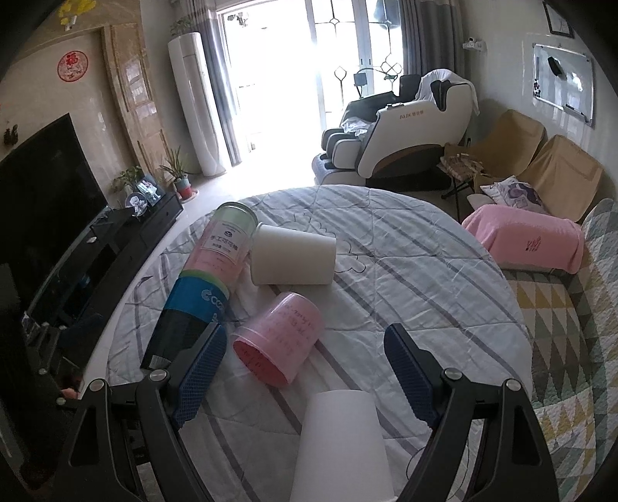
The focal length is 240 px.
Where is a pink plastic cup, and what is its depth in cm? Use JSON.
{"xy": [273, 344], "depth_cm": 16.8}
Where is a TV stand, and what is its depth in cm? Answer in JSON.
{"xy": [116, 239], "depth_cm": 123.8}
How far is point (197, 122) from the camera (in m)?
1.91
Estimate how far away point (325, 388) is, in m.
0.19
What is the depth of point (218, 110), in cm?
202.4
